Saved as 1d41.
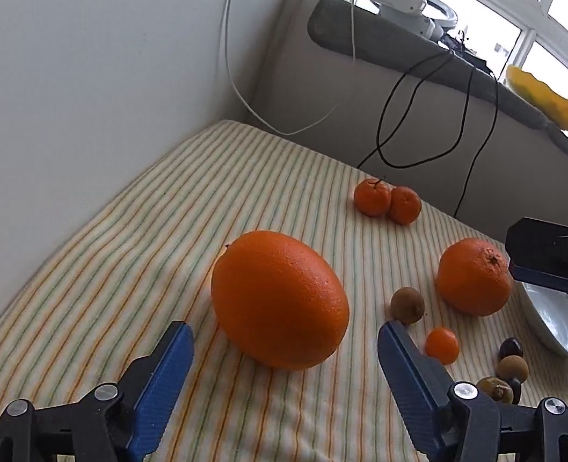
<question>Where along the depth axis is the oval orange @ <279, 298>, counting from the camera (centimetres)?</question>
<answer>14.5 cm</answer>
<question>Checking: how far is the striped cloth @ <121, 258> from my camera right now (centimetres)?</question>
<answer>19.2 cm</answer>
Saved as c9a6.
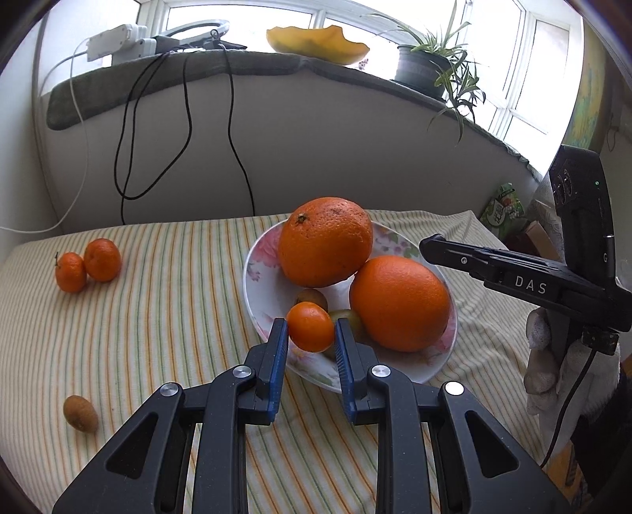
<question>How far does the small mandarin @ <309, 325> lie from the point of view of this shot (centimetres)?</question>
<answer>12.1 cm</answer>
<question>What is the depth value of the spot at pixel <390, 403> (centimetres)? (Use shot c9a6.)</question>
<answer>6.2 cm</answer>
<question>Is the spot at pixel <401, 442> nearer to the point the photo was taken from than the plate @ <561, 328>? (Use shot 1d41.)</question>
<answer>Yes</answer>
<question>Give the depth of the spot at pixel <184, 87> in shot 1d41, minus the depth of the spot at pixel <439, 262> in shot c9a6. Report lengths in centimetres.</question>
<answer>10.0 cm</answer>
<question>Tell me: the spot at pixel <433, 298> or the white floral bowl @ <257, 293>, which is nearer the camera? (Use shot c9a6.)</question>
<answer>The spot at pixel <433, 298></answer>
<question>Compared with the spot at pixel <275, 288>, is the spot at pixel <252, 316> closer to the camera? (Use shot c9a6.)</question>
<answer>Yes</answer>
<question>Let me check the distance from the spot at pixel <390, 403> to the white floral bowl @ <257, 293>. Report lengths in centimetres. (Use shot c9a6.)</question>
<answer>11.7 cm</answer>
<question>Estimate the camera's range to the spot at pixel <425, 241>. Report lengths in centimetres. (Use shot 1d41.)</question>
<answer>32.2 cm</answer>
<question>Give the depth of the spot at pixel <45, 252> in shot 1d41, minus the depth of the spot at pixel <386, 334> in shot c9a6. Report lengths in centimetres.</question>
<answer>2.2 cm</answer>
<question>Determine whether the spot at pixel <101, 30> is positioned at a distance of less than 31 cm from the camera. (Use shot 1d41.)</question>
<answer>Yes</answer>
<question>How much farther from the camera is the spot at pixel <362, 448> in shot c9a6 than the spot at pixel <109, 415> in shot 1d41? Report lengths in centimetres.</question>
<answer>5.6 cm</answer>
